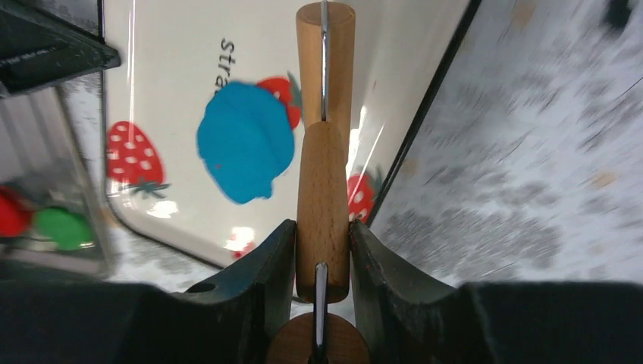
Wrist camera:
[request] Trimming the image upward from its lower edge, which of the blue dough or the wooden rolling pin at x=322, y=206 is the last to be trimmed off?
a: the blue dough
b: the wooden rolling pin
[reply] a
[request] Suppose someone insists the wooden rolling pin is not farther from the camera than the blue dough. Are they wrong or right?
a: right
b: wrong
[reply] a
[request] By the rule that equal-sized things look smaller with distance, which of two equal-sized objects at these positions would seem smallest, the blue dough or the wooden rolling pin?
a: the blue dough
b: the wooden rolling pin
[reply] a
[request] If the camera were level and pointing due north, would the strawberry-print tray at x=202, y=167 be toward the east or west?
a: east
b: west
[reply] b
